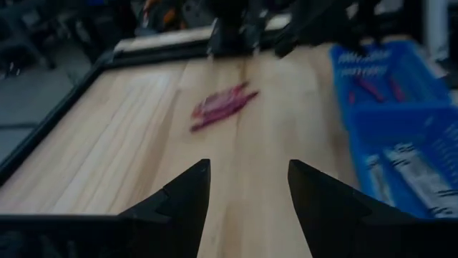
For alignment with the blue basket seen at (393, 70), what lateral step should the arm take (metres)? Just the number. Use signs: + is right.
0.253
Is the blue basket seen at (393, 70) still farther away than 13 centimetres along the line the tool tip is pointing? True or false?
True
